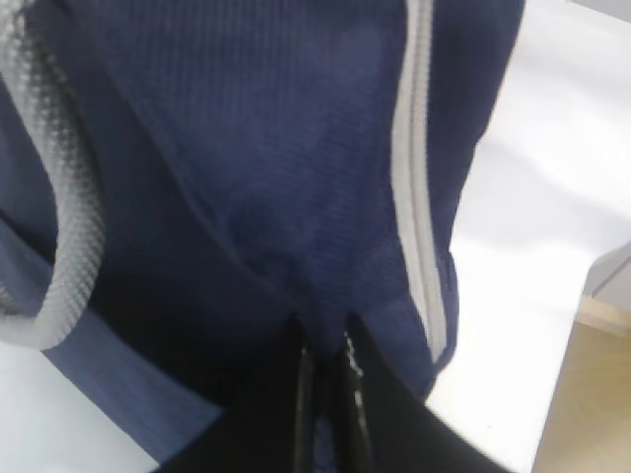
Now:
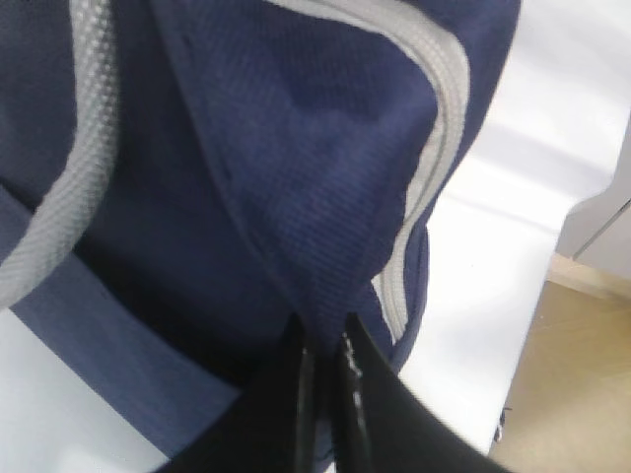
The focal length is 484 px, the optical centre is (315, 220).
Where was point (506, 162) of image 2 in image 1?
[527, 211]
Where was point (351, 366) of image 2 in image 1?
on the gripper
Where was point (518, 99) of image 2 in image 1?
[537, 146]
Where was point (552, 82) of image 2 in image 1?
[571, 129]
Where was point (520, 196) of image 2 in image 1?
[542, 247]
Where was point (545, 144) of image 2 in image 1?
[566, 193]
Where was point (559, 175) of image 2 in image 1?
[581, 225]
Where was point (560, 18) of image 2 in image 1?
[577, 63]
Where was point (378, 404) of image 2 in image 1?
on the gripper
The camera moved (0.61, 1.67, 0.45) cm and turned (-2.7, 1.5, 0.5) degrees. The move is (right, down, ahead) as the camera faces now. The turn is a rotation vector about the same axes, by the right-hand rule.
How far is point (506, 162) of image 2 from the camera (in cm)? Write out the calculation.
Match in image 1: (527, 211)
Lens distortion: small
Without the rotation = (527, 211) rotated by (2.7, -1.5, -0.5) degrees = (512, 187)
Disparity in y = 187 - 162 = 25 px
Pixels from centre = 187 - 220 = -33 px
Depth = (focal length * move down - pixels from centre * move ahead) / disparity = (484 * 1.67 - (-33) * 0.45) / 25 = (808.28 - (-14.85)) / 25 = 823.13 / 25 = 32.9 cm
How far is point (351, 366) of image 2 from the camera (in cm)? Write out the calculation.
Match in image 1: it moves with the camera, so can't triangulate
Depth by eye ≈ 9.0 cm
